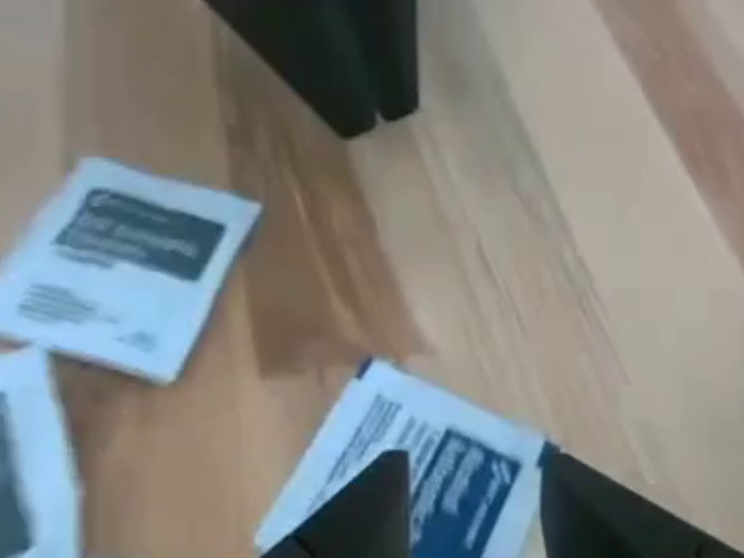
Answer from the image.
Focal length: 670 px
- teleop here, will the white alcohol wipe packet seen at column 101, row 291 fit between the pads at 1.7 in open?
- No.
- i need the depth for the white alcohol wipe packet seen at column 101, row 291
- About 16.2 cm.
